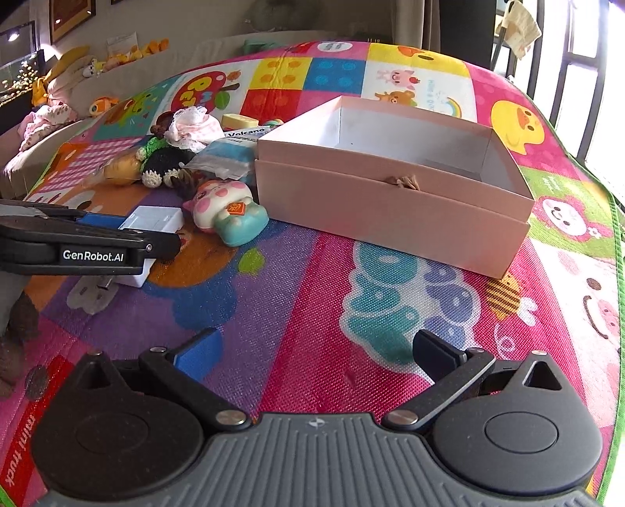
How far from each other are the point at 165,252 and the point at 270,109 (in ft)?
1.150

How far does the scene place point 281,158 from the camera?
0.191 metres

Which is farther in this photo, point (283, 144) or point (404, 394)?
point (283, 144)

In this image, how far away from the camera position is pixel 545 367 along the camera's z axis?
6.8 cm

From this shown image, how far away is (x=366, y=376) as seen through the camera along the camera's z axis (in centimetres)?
13.7

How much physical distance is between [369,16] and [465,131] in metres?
1.139

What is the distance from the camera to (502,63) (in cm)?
229.1

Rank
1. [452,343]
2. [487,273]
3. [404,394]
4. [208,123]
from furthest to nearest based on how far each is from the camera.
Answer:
[208,123] → [487,273] → [452,343] → [404,394]

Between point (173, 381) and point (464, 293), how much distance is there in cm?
17.6

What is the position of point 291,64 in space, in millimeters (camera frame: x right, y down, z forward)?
(-47, -367, 444)

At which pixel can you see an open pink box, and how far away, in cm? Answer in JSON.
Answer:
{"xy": [391, 218], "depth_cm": 18.8}

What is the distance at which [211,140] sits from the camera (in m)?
0.264

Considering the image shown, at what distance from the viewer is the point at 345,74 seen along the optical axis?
42.6 centimetres

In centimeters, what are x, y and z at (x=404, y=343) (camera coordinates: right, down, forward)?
(4.9, 4.4, 15.1)

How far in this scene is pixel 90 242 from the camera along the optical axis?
11.1cm

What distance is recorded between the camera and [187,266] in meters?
0.194

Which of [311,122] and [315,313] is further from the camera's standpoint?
[311,122]

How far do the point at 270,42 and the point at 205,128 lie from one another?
0.963 meters
